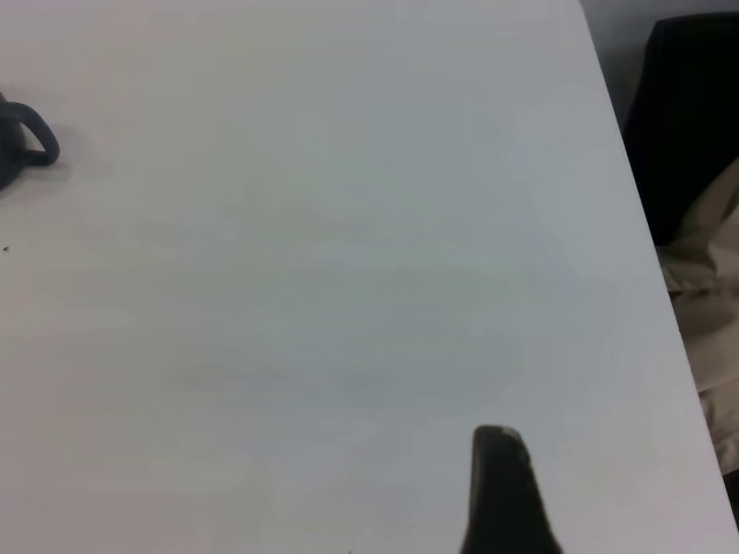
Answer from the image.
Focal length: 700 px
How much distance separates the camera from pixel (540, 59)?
0.659 m
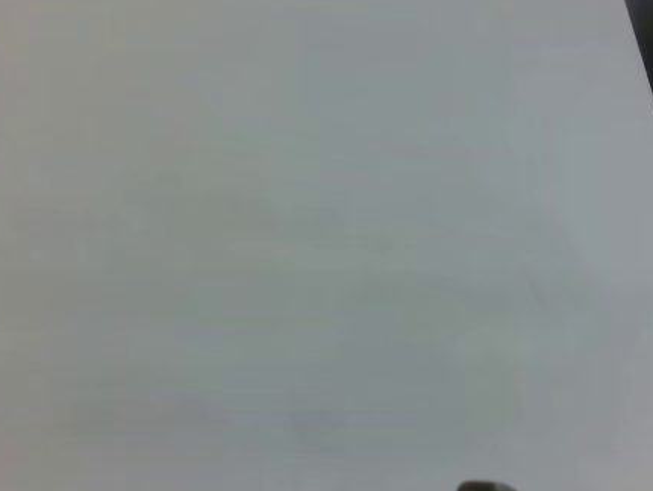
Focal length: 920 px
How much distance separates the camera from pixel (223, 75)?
0.615 m
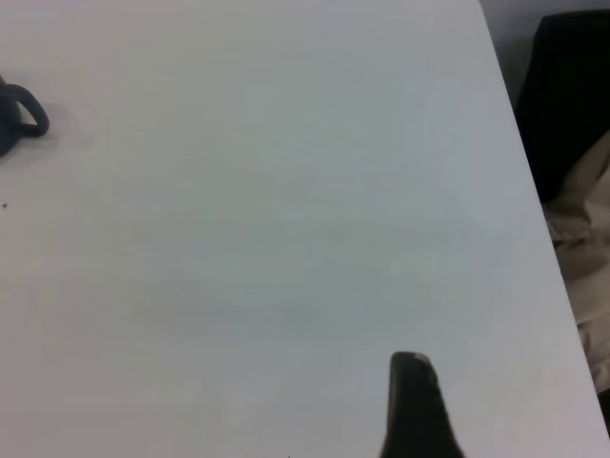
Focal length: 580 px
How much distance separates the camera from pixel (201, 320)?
0.487 m
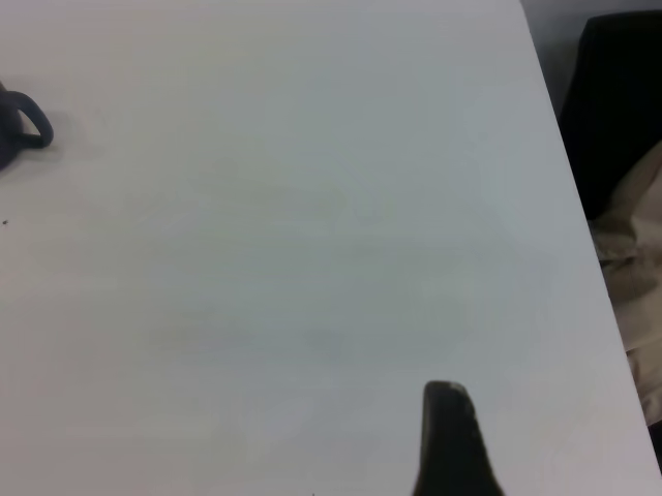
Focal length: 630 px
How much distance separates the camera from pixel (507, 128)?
0.610 m
